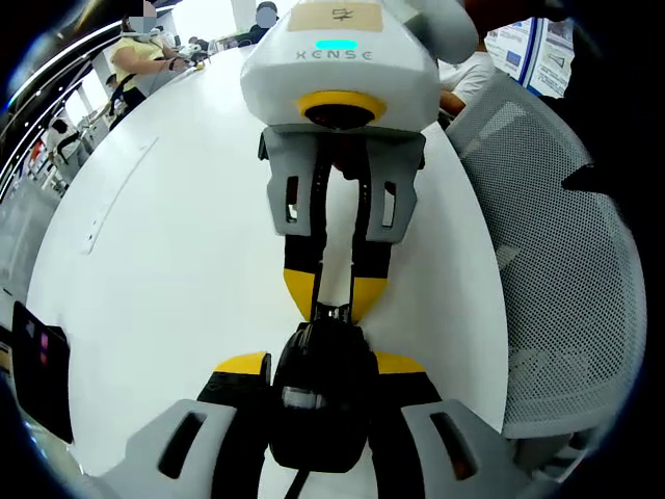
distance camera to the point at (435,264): 7.6 inches
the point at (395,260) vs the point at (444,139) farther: The point at (444,139)
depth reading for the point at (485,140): 8.7 inches
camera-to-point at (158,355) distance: 6.0 inches
